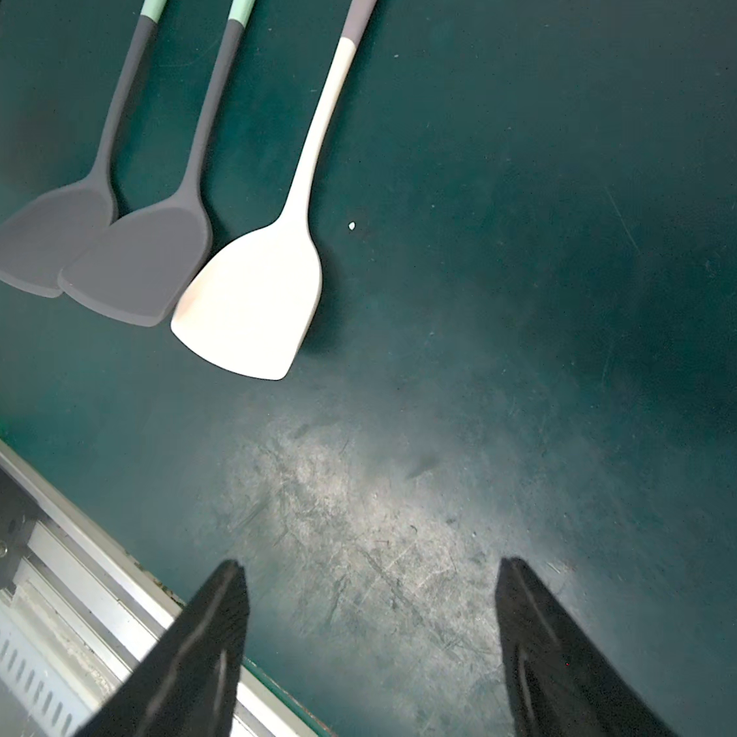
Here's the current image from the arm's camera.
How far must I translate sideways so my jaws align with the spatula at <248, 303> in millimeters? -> left by 76 mm
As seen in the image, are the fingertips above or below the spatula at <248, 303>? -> below
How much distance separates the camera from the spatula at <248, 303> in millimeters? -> roughly 277 mm
